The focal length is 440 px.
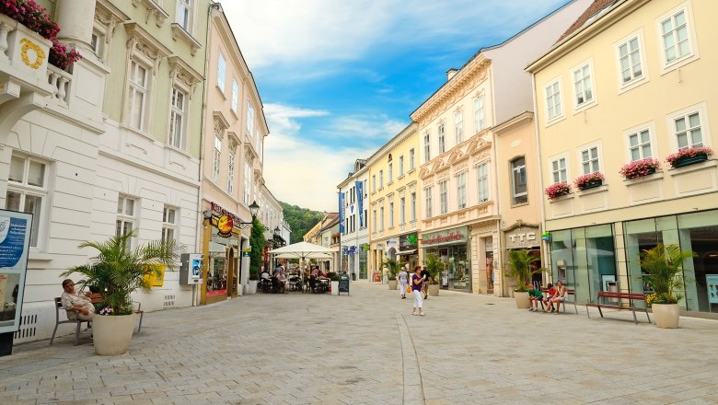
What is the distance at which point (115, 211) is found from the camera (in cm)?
1202

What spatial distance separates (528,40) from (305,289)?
2049 centimetres

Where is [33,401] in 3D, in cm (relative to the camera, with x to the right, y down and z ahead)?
(-348, 213, 471)

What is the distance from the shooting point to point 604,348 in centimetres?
813

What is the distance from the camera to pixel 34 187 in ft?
28.3

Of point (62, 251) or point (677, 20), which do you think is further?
point (677, 20)

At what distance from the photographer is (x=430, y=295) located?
24016mm

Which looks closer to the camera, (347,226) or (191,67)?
(191,67)

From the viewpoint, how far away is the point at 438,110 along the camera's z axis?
31234 millimetres

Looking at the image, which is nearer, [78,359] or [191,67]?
[78,359]

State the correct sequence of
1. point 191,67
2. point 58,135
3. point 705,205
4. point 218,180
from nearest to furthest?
point 58,135, point 705,205, point 191,67, point 218,180

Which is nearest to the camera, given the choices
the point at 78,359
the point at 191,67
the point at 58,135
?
the point at 78,359

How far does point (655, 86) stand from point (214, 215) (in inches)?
643

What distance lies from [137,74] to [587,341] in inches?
544

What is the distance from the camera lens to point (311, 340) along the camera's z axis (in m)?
8.98

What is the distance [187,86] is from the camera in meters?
15.8

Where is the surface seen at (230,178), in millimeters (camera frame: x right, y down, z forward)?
(-6495, -1234, 22234)

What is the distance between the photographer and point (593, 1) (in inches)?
897

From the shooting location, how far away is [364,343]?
28.2 feet

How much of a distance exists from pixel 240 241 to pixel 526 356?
1951cm

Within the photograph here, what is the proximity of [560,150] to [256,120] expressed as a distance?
20258 millimetres

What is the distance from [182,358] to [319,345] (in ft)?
8.10

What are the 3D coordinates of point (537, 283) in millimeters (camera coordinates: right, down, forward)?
(7756, 3547, 19141)
